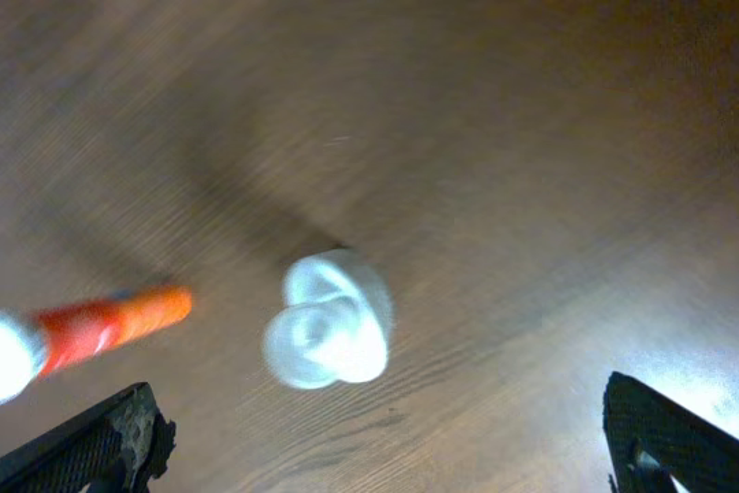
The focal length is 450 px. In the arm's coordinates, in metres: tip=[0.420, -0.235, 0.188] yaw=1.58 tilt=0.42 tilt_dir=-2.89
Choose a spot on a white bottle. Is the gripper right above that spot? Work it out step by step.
White bottle: pixel (329, 334)
Going straight down, the gripper lands at: (396, 292)
Gap right in the picture ≈ -0.018 m
Gap up in the picture ≈ 0.001 m
Picture right, in the arm's axes = (cos(yaw), sin(yaw)) = (cos(1.58), sin(1.58)) = (-0.009, 1.000)
Picture up, in the arm's axes = (-sin(yaw), cos(yaw)) = (-1.000, -0.009)
Move = gap right × picture right + gap up × picture up = -0.018 × (-0.009, 1.000) + 0.001 × (-1.000, -0.009) = (-0.001, -0.018) m
New position = tip + move = (0.420, -0.235) + (-0.001, -0.018) = (0.419, -0.253) m
Distance to move = √((-0.001)² + (-0.018)²) = 0.018 m
Lined up (within 0.02 m)? 0.018 < 0.02, so yes
